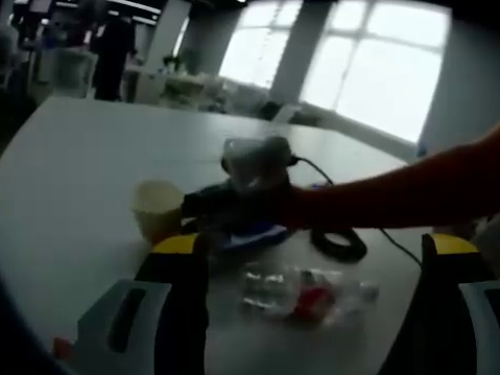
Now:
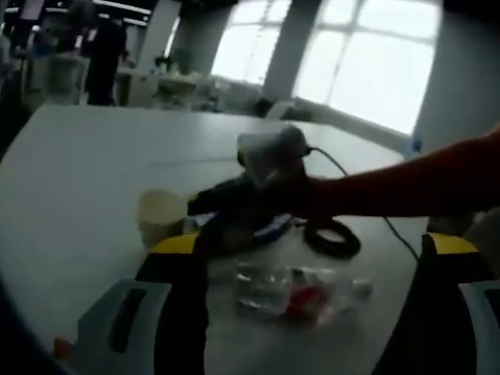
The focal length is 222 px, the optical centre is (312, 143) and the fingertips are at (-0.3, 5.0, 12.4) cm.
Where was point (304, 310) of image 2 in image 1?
[311, 311]
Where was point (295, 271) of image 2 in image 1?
[304, 272]
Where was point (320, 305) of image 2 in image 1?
[327, 306]
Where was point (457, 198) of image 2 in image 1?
[454, 205]
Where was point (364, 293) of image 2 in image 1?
[371, 295]
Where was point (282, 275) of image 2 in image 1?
[290, 275]
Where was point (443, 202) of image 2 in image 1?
[438, 209]
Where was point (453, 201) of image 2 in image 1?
[449, 207]
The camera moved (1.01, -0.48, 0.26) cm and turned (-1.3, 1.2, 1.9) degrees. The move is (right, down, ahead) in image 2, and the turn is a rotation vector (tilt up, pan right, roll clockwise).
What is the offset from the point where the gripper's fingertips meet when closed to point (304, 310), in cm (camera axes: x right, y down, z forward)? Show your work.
In image 1: (311, 311)
Lens distortion: too large to triangulate
Estimated depth ~ 19.8 cm
Right of the camera ~ -0.9 cm
Down from the camera ~ 18.8 cm
Offset = (right, down, depth) - fingertips = (-0.9, 18.8, 19.8) - (-0.3, 5.0, 12.4) = (-0.6, 13.8, 7.4) cm
Is that point where the fingertips would close? no
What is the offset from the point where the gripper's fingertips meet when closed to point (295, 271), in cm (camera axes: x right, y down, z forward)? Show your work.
In image 1: (304, 272)
Lens distortion: too large to triangulate
Estimated depth ~ 22.9 cm
Right of the camera ~ -1.9 cm
Down from the camera ~ 14.9 cm
Offset = (right, down, depth) - fingertips = (-1.9, 14.9, 22.9) - (-0.3, 5.0, 12.4) = (-1.6, 9.9, 10.5) cm
Is that point where the fingertips would close? no
